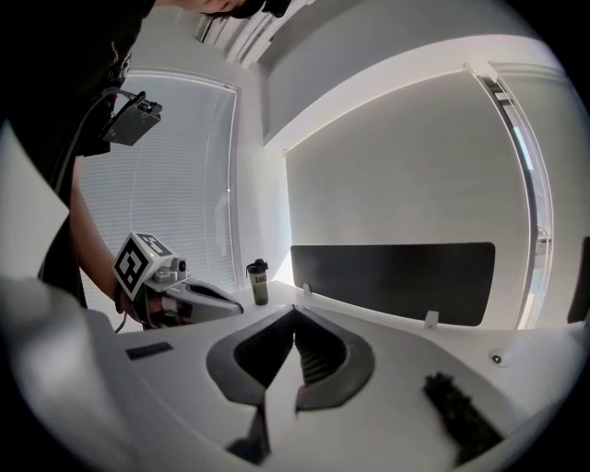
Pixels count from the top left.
Question: I want to know how far the spot at pixel (224, 138) is from the camera. Measure in mm. Format: JSON
Answer: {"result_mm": 778}

Question: What's the camera's distance to the spot at pixel (240, 254) in mm? Format: JSON
Answer: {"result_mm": 798}

Question: How far are the spot at pixel (240, 254) and the spot at pixel (210, 273) from each other in mm? Format: JSON
Answer: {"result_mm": 202}

Question: What's the distance between the spot at pixel (224, 138) and the spot at pixel (304, 125) in mm? Format: JSON
Answer: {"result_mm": 548}

Question: So how far away from us is the spot at pixel (210, 273) in this picture in mm? Format: JSON
Answer: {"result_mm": 701}

Question: What distance separates the spot at pixel (325, 123) from the spot at pixel (333, 110) in mm? Format: JSON
Answer: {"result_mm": 106}

